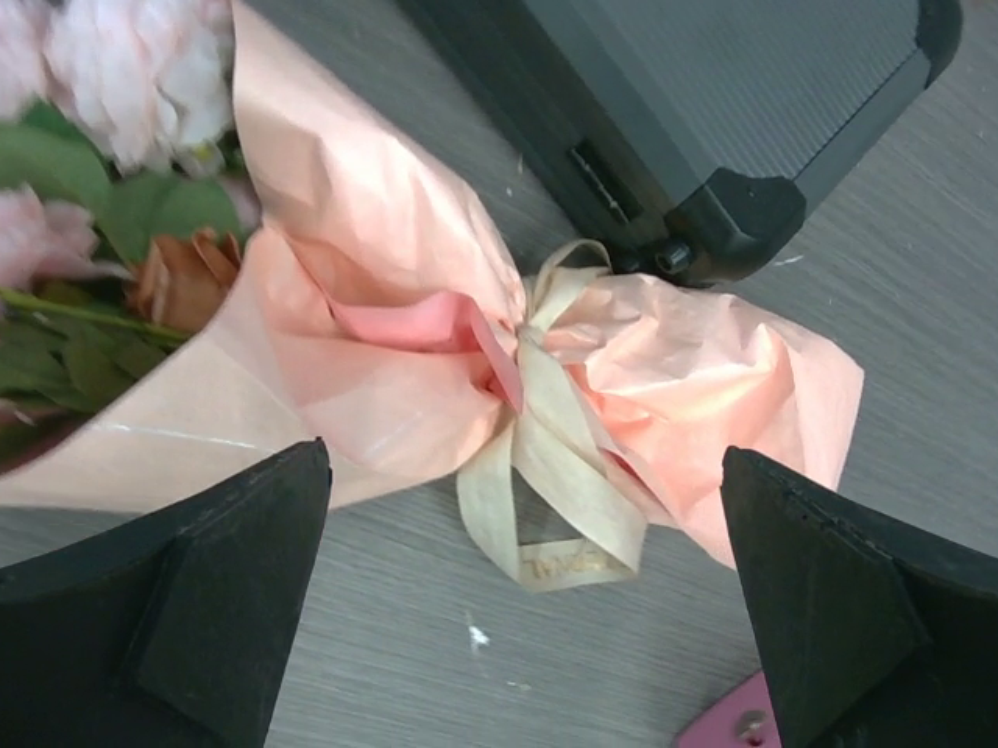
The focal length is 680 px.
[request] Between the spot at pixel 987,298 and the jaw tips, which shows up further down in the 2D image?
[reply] the jaw tips
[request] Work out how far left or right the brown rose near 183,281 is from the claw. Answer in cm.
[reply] 11.0 centimetres to the left
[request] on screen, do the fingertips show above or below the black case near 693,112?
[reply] below
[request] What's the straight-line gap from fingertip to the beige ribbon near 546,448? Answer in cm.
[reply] 12.5 centimetres
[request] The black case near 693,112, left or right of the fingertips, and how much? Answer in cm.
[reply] 7.0 centimetres to the right
